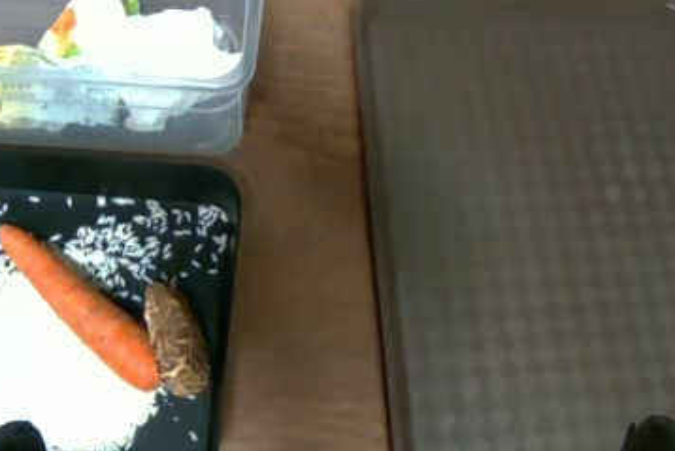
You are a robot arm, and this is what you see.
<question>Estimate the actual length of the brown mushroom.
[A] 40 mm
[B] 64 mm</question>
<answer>[B] 64 mm</answer>
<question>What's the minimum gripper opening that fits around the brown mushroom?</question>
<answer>27 mm</answer>
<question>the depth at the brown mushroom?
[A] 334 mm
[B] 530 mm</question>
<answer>[A] 334 mm</answer>
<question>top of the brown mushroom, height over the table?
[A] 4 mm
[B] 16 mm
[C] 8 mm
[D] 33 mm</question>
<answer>[D] 33 mm</answer>
